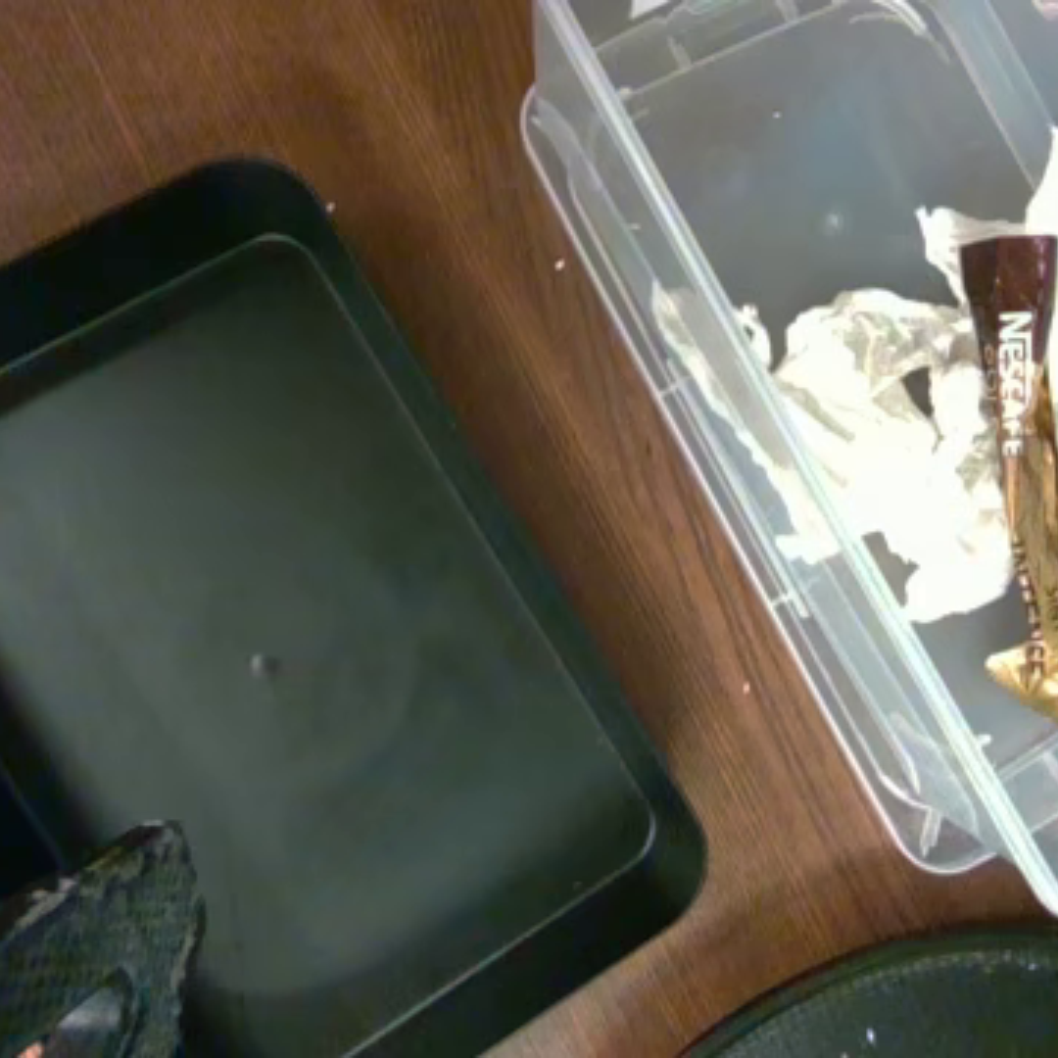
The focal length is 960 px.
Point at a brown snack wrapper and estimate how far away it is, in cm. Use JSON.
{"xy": [1050, 671], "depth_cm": 33.9}
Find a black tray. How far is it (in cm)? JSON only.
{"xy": [148, 586], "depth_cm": 30.9}
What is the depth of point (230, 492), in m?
0.315
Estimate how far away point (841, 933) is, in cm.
34.6
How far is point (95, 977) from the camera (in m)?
0.078
